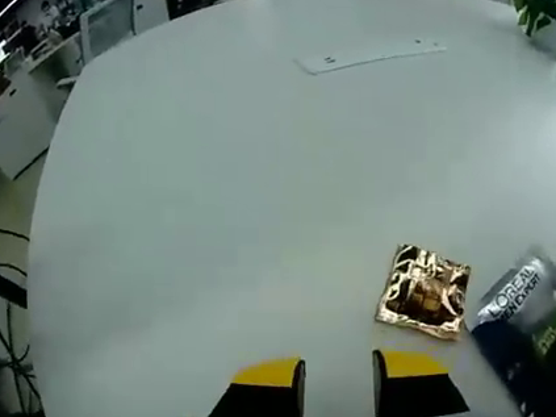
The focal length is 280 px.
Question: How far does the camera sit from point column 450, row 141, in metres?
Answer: 0.249 m

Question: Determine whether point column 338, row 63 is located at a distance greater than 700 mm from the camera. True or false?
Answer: false

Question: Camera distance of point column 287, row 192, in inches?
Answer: 9.3 in

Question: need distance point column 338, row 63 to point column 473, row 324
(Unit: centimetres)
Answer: 36.1 cm

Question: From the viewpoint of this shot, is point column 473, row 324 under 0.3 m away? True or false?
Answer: true

